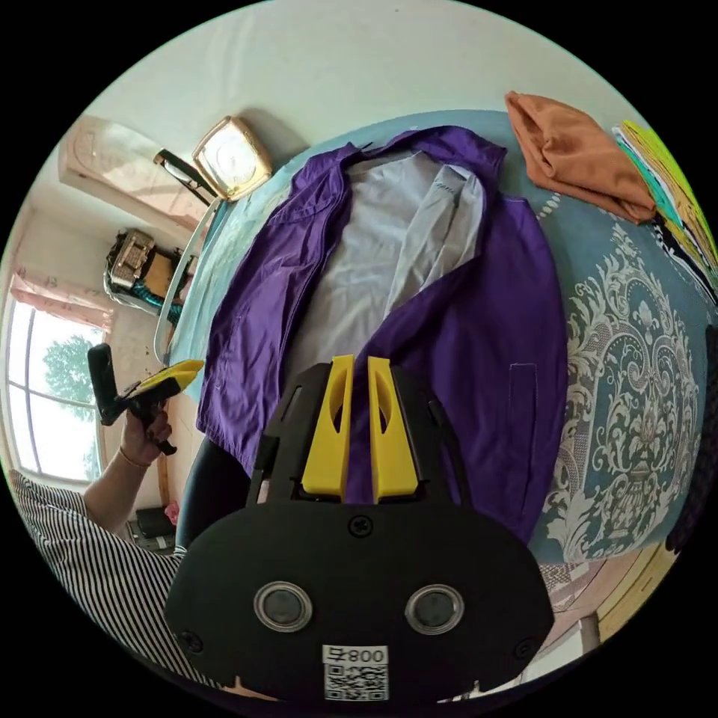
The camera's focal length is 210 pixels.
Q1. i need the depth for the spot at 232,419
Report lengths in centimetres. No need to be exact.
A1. 44 cm

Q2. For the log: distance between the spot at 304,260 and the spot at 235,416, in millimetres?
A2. 395 mm

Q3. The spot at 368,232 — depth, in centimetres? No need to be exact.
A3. 35 cm

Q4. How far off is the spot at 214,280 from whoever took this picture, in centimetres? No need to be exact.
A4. 69 cm

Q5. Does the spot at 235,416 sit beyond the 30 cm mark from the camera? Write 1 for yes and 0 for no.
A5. 1

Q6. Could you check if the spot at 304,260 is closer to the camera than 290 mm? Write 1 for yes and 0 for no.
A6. 0

